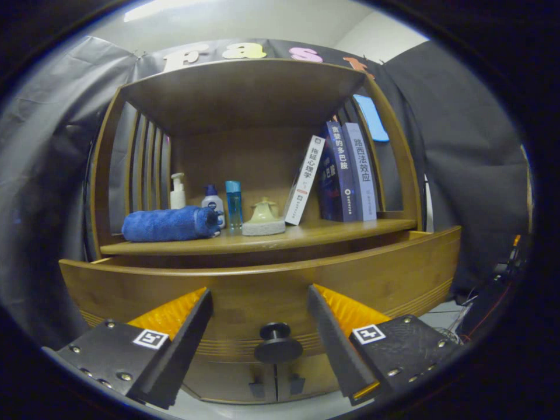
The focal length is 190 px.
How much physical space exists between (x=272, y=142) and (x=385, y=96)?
410 millimetres

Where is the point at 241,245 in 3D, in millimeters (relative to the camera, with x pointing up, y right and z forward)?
(-51, -47, 233)

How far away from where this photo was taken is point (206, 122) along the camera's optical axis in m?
0.50

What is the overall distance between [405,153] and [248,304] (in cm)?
35.8

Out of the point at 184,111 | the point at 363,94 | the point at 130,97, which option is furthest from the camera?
the point at 363,94

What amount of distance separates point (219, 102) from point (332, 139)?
0.30 metres

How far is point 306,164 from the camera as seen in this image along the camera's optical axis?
17.04 inches

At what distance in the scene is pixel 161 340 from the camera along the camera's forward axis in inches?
2.05

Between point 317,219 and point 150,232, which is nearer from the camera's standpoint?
point 150,232

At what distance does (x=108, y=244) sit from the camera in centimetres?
21.8

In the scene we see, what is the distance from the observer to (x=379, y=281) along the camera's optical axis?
16.3cm

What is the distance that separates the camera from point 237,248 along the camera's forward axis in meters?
0.23

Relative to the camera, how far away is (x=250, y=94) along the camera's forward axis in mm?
383

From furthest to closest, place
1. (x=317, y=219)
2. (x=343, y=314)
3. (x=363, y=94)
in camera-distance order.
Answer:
(x=363, y=94) → (x=317, y=219) → (x=343, y=314)

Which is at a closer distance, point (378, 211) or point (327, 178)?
point (378, 211)

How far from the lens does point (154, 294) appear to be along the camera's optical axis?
0.13 m

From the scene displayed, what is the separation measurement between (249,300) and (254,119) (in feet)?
1.88

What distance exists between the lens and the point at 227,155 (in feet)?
1.91

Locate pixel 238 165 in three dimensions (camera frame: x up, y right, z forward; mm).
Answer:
(163, -130, 586)

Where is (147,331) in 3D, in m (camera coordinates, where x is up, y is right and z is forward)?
(-0.067, -0.062, 0.056)

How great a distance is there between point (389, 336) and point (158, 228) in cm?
32.8

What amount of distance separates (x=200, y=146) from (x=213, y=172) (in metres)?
0.12

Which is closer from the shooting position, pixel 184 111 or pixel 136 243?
pixel 136 243
